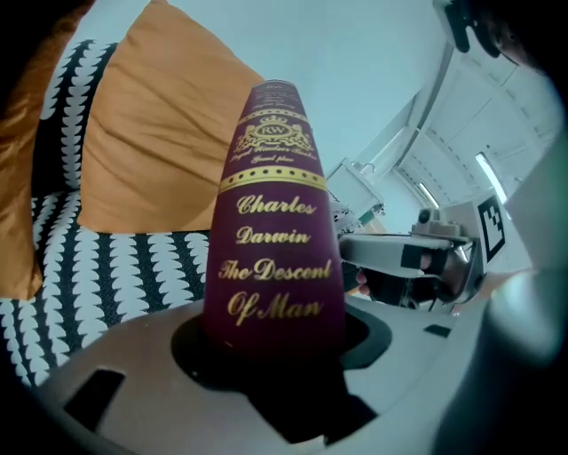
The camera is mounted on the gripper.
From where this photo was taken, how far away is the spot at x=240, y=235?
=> 6.5cm
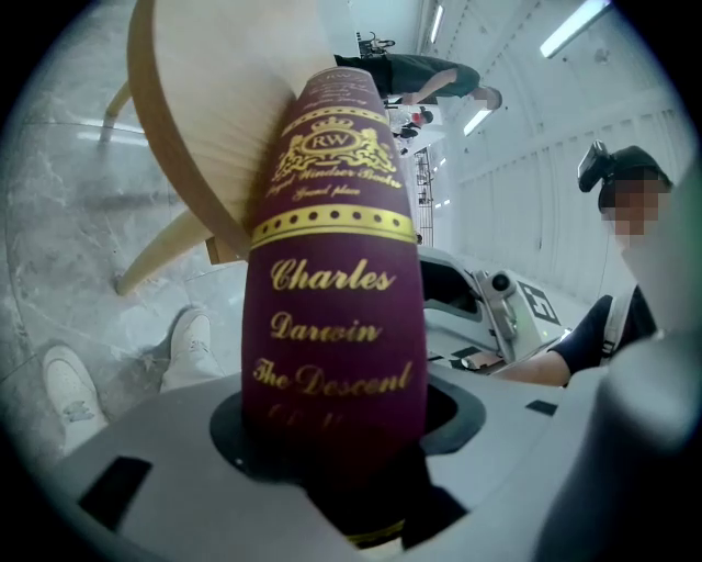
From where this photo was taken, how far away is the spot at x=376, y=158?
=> 7.0cm
